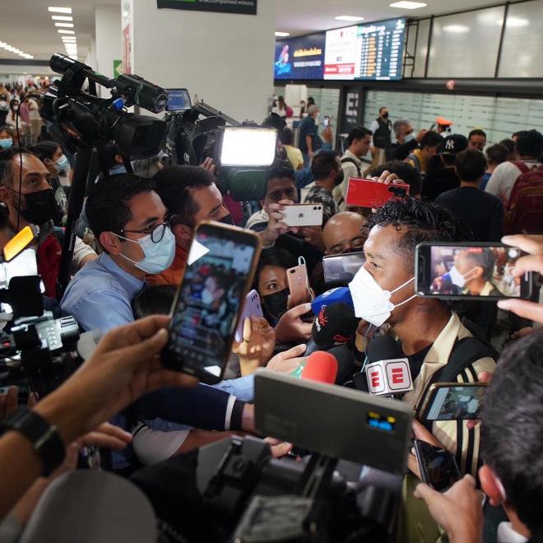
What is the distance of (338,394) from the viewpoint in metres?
0.68

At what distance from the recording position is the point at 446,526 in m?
0.98

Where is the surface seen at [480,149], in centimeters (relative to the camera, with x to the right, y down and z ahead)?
(230, -134, 592)

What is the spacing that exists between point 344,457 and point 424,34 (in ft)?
28.9

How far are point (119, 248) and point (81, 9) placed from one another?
25.9 feet

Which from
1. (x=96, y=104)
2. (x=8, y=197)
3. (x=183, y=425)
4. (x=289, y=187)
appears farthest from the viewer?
(x=289, y=187)

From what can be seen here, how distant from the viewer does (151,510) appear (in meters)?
0.64

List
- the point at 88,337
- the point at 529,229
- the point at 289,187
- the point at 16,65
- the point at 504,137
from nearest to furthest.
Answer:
the point at 88,337, the point at 289,187, the point at 529,229, the point at 504,137, the point at 16,65

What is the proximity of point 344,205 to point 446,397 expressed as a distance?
3.15 metres

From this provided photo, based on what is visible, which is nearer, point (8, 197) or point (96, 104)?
point (96, 104)

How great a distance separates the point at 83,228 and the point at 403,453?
2.81 meters

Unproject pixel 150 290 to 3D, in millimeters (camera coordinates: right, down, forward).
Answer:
(-406, 65, 1811)

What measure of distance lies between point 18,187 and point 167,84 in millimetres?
1829

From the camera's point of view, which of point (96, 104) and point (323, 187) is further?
point (323, 187)

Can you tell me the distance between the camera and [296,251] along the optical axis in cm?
277

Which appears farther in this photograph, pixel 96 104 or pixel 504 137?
pixel 504 137

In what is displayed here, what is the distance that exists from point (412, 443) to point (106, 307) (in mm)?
1042

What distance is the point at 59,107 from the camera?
2031 mm

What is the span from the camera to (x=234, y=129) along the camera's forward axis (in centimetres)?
256

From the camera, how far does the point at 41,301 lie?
106cm

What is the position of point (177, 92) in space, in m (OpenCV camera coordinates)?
(-0.60, -1.13, 3.41)

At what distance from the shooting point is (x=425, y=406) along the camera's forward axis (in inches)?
44.4

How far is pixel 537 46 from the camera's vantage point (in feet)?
20.5
